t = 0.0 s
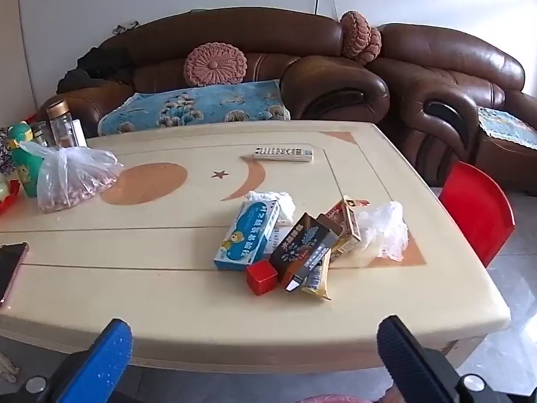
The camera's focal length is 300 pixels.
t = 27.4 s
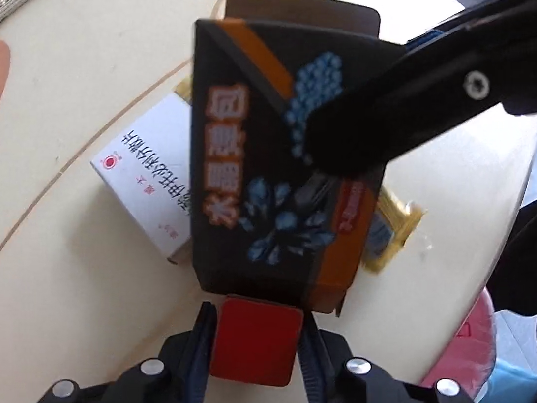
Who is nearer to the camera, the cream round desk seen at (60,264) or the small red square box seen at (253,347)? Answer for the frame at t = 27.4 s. the small red square box
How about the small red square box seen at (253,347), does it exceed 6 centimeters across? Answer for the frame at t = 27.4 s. nope
